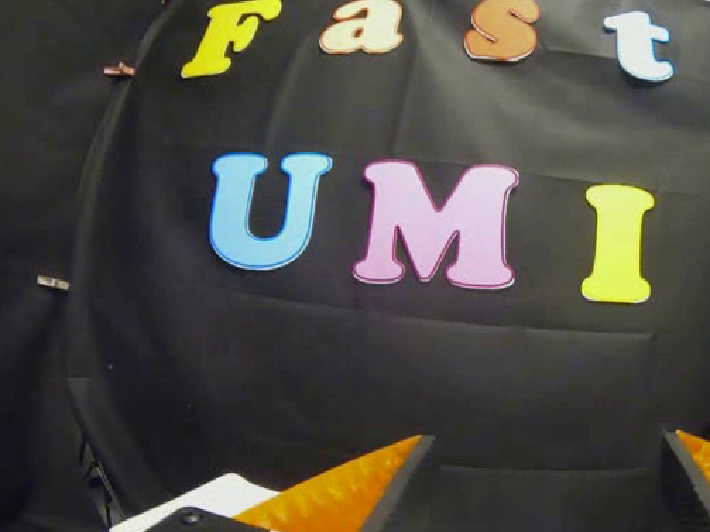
farther of the spot at <496, 13> and the spot at <674, 123>: spot at <496, 13>
the spot at <530, 158> distance from lens (inches): 39.0
the spot at <606, 75> depth from viewpoint (inches): 37.3
